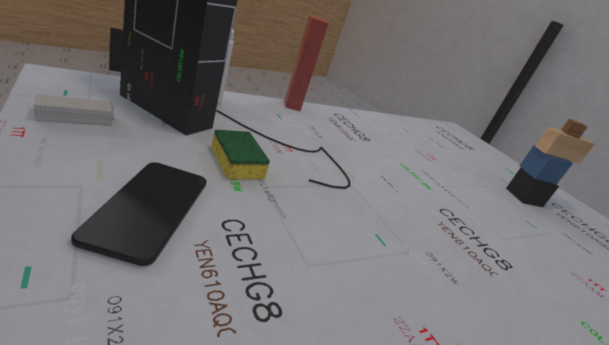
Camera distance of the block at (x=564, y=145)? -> About 66.7cm.
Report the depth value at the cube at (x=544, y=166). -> About 68.1cm.
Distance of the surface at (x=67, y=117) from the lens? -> About 46.1cm.
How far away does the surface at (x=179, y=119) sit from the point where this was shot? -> About 52.9cm.
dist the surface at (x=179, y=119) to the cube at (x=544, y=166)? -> About 67.7cm.
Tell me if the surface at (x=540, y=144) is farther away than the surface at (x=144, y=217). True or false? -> True.
